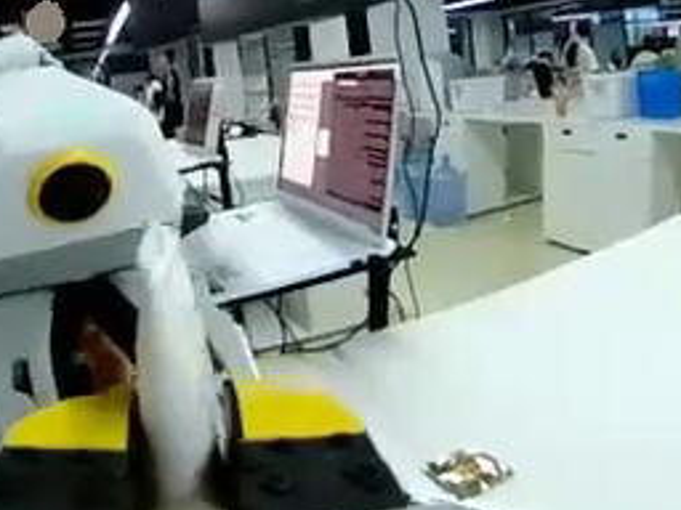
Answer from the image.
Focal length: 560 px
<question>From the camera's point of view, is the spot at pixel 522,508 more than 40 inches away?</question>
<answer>no</answer>
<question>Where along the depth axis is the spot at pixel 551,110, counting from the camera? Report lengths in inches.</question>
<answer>about 128 inches</answer>
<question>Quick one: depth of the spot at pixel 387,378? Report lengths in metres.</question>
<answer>about 0.67 metres</answer>
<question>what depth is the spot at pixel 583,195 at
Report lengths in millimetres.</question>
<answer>about 2868 millimetres</answer>
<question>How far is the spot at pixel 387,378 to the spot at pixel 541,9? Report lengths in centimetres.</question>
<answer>about 534 centimetres</answer>
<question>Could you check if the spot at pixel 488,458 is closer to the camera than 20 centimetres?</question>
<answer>no</answer>
